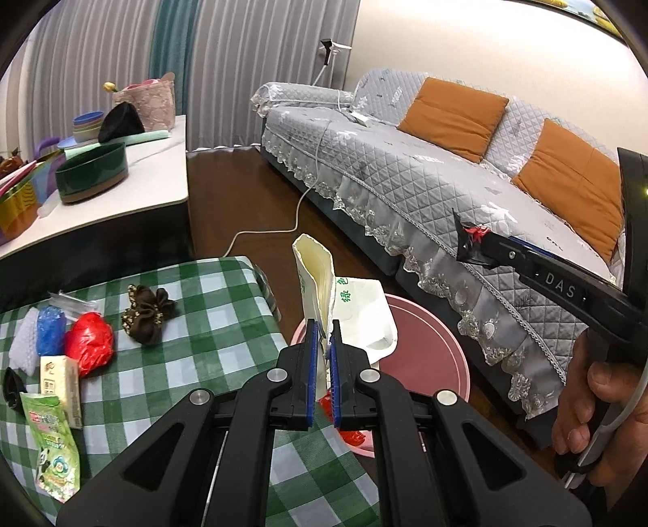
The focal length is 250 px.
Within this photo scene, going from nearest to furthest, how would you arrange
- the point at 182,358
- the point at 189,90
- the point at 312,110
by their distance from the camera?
1. the point at 182,358
2. the point at 312,110
3. the point at 189,90

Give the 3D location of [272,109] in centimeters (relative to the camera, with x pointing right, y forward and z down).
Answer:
(-31.4, 129.3, -94.5)

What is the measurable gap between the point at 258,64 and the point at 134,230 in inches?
81.28

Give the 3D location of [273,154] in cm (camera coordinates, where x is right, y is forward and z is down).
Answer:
(-30.3, 136.1, -65.0)

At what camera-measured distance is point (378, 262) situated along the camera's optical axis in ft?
2.613

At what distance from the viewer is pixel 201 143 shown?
5.764 feet

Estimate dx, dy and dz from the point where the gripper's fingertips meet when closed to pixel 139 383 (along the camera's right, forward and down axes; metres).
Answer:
(-0.183, 0.046, 0.083)

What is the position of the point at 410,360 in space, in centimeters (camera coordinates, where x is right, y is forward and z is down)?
(15.3, 39.9, 17.0)

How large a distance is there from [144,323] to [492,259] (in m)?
0.324

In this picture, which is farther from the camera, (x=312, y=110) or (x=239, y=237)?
(x=312, y=110)

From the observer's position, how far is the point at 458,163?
72.7 cm

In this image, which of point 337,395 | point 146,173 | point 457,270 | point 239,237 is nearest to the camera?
point 337,395

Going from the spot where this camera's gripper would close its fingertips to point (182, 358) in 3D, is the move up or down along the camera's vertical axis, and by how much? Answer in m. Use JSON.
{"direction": "down", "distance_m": 0.062}

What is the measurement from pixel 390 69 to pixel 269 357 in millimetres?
1836

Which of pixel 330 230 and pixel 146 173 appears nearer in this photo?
pixel 146 173

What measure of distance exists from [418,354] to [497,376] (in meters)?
0.319

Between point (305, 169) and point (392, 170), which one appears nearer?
point (392, 170)

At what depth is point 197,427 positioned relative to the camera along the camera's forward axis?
47mm

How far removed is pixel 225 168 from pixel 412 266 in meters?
1.396

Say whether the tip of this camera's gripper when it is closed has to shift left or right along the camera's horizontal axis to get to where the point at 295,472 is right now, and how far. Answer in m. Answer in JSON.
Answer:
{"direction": "left", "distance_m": 0.023}

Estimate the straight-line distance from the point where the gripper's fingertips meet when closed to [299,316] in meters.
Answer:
0.553

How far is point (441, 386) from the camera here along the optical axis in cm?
32.2

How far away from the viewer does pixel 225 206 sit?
107.7cm

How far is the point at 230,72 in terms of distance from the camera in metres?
1.463

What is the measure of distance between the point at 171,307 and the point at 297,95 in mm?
1630

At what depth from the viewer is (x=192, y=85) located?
4.497 ft

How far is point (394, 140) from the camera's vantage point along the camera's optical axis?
0.822 m
